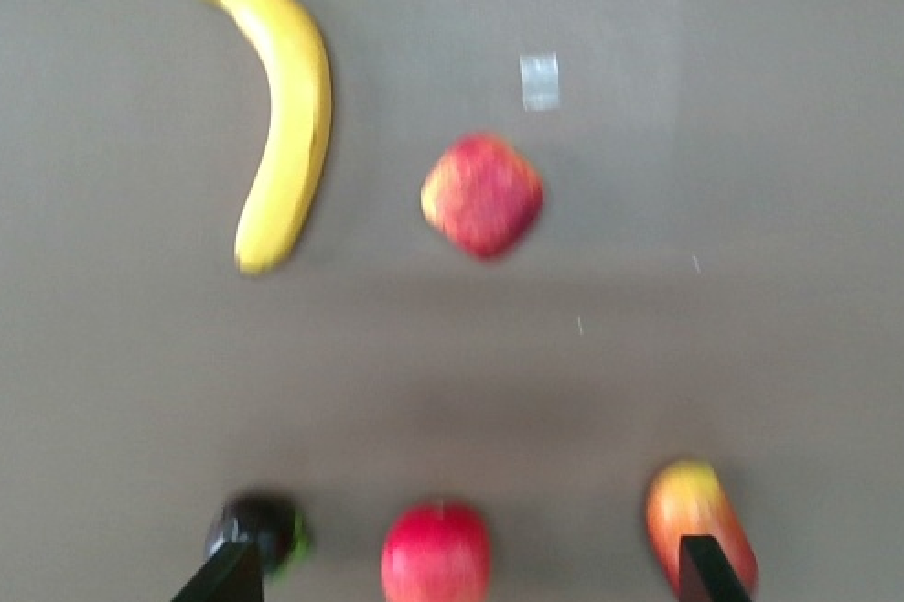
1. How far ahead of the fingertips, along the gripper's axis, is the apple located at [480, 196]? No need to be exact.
27 cm.
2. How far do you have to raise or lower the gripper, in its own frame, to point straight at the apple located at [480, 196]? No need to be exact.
9 cm up.
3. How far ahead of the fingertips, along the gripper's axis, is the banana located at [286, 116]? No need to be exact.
29 cm.
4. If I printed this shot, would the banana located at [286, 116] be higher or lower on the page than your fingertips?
Higher.
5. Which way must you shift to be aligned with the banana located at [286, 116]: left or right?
Left.
